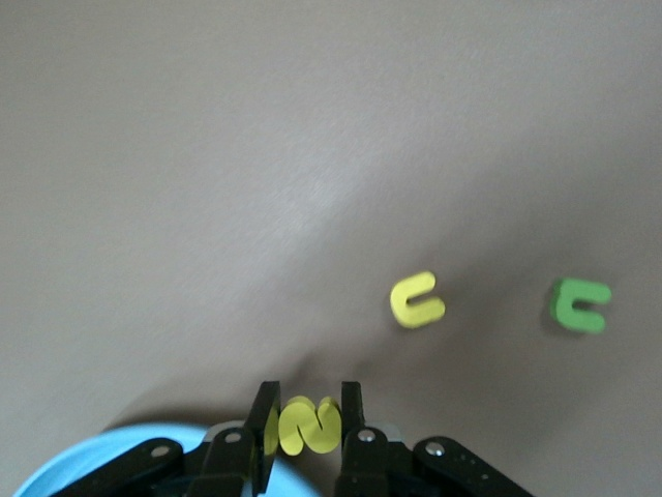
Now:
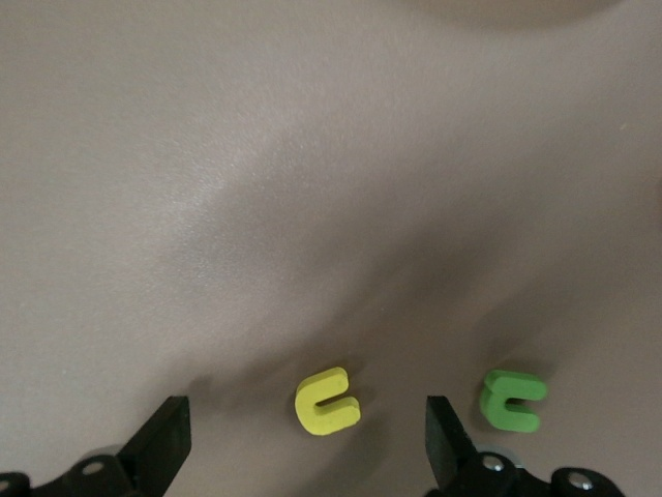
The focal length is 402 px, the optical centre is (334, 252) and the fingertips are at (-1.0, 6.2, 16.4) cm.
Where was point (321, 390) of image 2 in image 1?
[412, 287]
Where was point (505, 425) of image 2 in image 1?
[572, 324]
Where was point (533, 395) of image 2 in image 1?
[598, 298]
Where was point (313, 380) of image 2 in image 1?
[406, 280]
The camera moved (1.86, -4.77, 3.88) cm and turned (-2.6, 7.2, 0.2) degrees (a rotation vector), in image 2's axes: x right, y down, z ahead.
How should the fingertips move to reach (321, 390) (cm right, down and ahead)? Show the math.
In image 1: (412, 287)
Lens distortion: small
Corrected for the turn = (412, 287) rotated by (2.6, -7.2, -0.2) degrees = (360, 268)
Disparity in y = 268 - 390 = -122 px
Pixels from centre = 268 - 252 = 16 px
Depth = (focal length * move down - pixels from centre * move ahead) / disparity = (402 * (-4.77) - 16 * 3.88) / (-122) = (-1917.54 - 62.08) / (-122) = -1979.62 / (-122) = 16.2 cm
Right of the camera = (x - centre x) * depth / focal length = (321 - 334) * 16.2 / 402 = -0.5 cm
Down from the camera = (y - centre y) * depth / focal length = (390 - 252) * 16.2 / 402 = 5.6 cm
Offset = (right, down, depth) - fingertips = (-0.5, 5.6, 16.2) - (-1.0, 6.2, 16.4) = (0.5, -0.6, -0.2) cm
Between the fingers? yes
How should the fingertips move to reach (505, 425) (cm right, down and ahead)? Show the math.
In image 1: (572, 324)
Lens distortion: small
Corrected for the turn = (572, 324) rotated by (2.6, -7.2, -0.2) degrees = (507, 301)
Disparity in y = 301 - 425 = -124 px
Pixels from centre = 301 - 252 = 49 px
Depth = (focal length * move down - pixels from centre * move ahead) / disparity = (402 * (-4.77) - 49 * 3.88) / (-124) = (-1917.54 - 190.12) / (-124) = -2107.66 / (-124) = 17.0 cm
Right of the camera = (x - centre x) * depth / focal length = (505 - 334) * 17.0 / 402 = 7.2 cm
Down from the camera = (y - centre y) * depth / focal length = (425 - 252) * 17.0 / 402 = 7.3 cm
Offset = (right, down, depth) - fingertips = (7.2, 7.3, 17.0) - (-1.0, 6.2, 16.4) = (8.2, 1.1, 0.6) cm
Between the fingers? no
